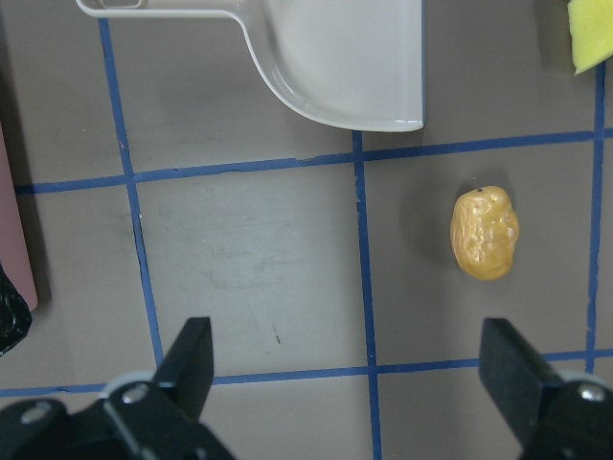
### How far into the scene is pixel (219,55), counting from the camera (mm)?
Approx. 440 mm.

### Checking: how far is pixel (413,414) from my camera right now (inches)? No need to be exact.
Approx. 19 in.

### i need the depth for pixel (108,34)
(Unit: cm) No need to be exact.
Approx. 44 cm.

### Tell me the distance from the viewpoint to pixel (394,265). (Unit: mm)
Approx. 464 mm.

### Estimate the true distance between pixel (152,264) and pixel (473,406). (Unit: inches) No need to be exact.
Approx. 15 in.

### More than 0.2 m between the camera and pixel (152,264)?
Yes.

